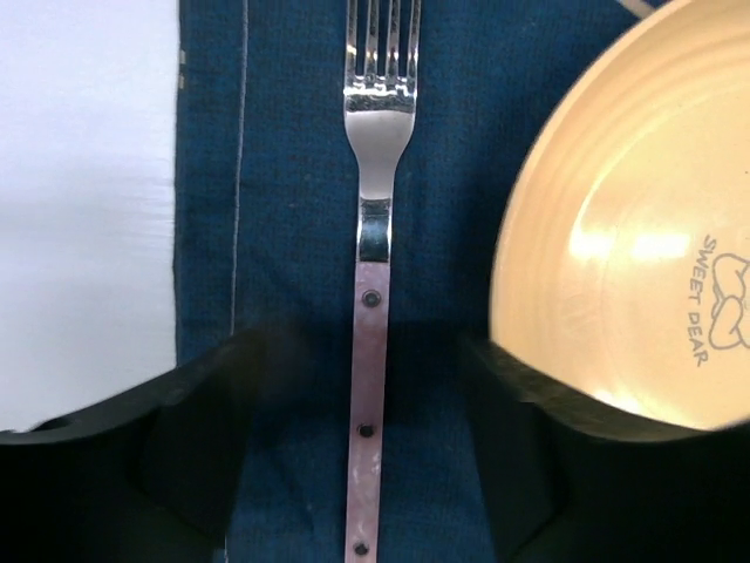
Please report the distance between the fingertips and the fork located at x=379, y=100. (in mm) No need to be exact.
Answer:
78 millimeters
